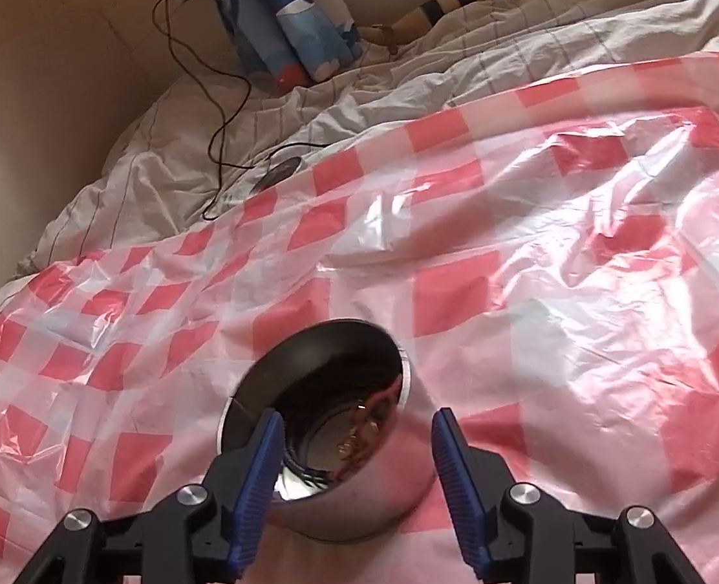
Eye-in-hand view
(1) How far do you reckon point [282, 4] is from point [348, 341], in cm?
Solution: Around 69.0 centimetres.
(2) What's the distance from my viewpoint to point [456, 68], in cm?
Solution: Roughly 49.0 centimetres.
(3) what is distance of point [538, 235] to the camera
(Unit: cm)
Solution: Looks like 22.4 centimetres.
